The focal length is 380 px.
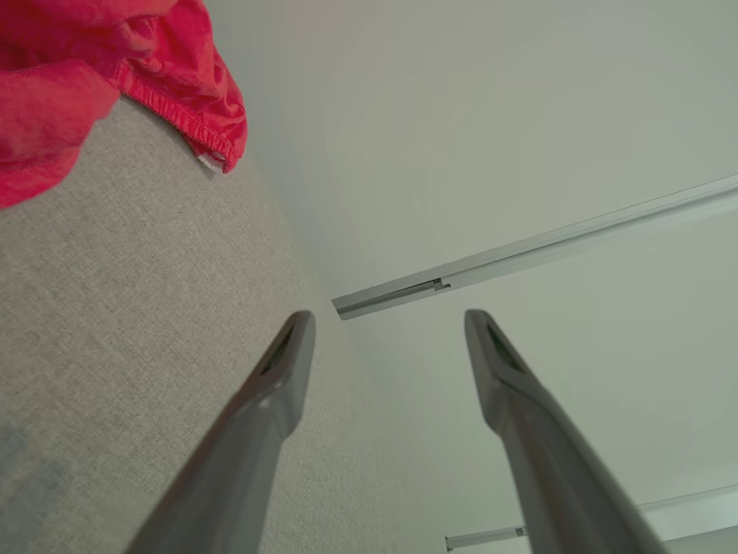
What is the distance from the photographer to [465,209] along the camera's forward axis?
718 millimetres

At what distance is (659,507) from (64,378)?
1689 millimetres

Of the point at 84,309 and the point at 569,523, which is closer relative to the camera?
the point at 569,523

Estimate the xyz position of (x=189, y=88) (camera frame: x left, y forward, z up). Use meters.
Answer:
(0.115, 0.252, 0.121)

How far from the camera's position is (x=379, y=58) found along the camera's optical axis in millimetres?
602

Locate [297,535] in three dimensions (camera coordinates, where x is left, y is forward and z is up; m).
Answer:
(0.048, 0.247, -0.175)

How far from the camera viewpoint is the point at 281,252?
0.385 meters

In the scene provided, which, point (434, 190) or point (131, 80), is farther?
point (434, 190)

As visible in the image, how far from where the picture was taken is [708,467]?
105.4 centimetres

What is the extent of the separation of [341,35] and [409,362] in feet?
2.237

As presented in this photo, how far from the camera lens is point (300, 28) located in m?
0.586

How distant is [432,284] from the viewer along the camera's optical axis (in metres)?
0.813

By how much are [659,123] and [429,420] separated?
84.5cm

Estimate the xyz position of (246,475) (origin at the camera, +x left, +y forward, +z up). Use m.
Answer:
(0.021, 0.065, -0.035)

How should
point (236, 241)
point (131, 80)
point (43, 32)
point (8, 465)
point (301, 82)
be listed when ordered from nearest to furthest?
point (8, 465)
point (43, 32)
point (131, 80)
point (236, 241)
point (301, 82)

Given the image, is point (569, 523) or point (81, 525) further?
point (81, 525)

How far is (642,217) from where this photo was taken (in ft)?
2.337

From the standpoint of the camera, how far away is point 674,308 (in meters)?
0.807

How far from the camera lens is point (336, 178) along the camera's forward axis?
697mm

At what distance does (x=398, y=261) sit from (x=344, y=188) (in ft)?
0.601

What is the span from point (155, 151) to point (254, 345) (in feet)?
0.459

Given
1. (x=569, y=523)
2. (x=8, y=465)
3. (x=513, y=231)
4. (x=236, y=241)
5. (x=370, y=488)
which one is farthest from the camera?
(x=513, y=231)

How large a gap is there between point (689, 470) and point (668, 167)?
103.0cm
